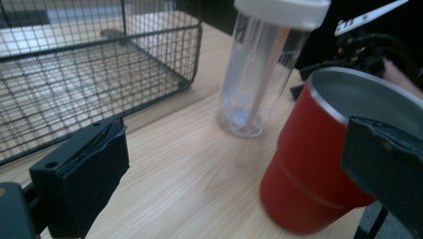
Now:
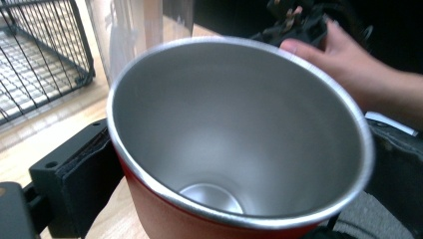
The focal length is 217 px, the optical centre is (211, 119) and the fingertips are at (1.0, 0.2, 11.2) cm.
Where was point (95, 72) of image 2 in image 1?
[194, 80]
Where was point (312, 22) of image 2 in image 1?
[374, 60]
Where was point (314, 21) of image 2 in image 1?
[376, 60]
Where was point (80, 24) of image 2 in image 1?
[198, 44]
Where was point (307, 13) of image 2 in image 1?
[371, 53]
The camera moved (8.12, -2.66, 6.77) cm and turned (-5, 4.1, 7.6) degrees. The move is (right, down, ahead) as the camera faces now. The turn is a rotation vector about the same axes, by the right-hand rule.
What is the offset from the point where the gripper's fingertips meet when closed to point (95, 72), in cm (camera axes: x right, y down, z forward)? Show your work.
Match in image 1: (194, 80)
Lens distortion: small
Corrected for the turn = (194, 80) rotated by (5, -4.1, -7.6) degrees = (171, 63)
Parallax in x = 171 − 95 = 76 px
Pixels from centre = 171 − 211 = -40 px
Depth = (focal length × move right − pixels from centre × move ahead) ÷ parallax = (217 × 8.12 − (-40) × 6.77) ÷ 76 = (1762.04 − (-270.8)) ÷ 76 = 2032.84 ÷ 76 = 26.7 cm
Right of the camera ≈ -14.4 cm
Down from the camera ≈ -5.9 cm
Offset = (right, down, depth) − fingertips = (-14.4, -5.9, 26.7) − (1.0, 0.2, 11.2) = (-15.4, -6.1, 15.5) cm
Between the fingers? no
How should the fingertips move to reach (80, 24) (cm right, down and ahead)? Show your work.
Match in image 1: (198, 44)
Lens distortion: small
Corrected for the turn = (198, 44) rotated by (5, -4.1, -7.6) degrees = (170, 25)
Parallax in x = 170 − 80 = 90 px
Pixels from centre = 170 − 211 = -41 px
Depth = (focal length × move right − pixels from centre × move ahead) ÷ parallax = (217 × 8.12 − (-41) × 6.77) ÷ 90 = (1762.04 − (-277.57)) ÷ 90 = 2039.61 ÷ 90 = 22.7 cm
Right of the camera ≈ -13.9 cm
Down from the camera ≈ -10.1 cm
Offset = (right, down, depth) − fingertips = (-13.9, -10.1, 22.7) − (1.0, 0.2, 11.2) = (-14.9, -10.3, 11.5) cm
Between the fingers? no
